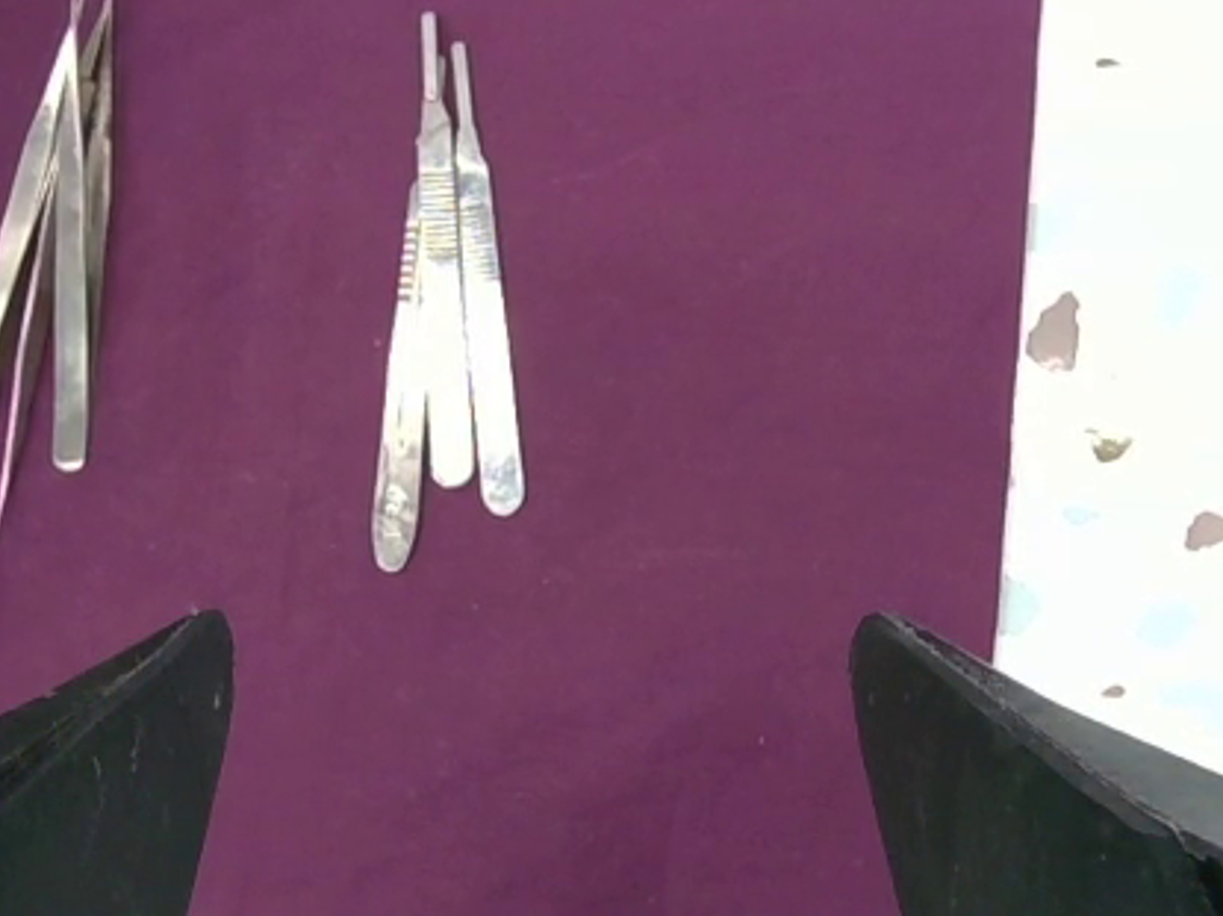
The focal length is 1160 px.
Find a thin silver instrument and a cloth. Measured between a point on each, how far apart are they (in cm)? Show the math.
Thin silver instrument: pixel (484, 310), depth ≈ 29.8 cm
Cloth: pixel (543, 764), depth ≈ 29.3 cm
Offset in the image plane ≈ 11.6 cm
Depth offset = 29.8 - 29.3 = 0.5 cm
Straight-line distance = √(offset in the image plane² + depth offset²) = √(11.6² + 0.5²) = 11.6 cm
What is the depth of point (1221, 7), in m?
0.270
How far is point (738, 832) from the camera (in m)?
0.283
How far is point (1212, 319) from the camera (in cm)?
26.8
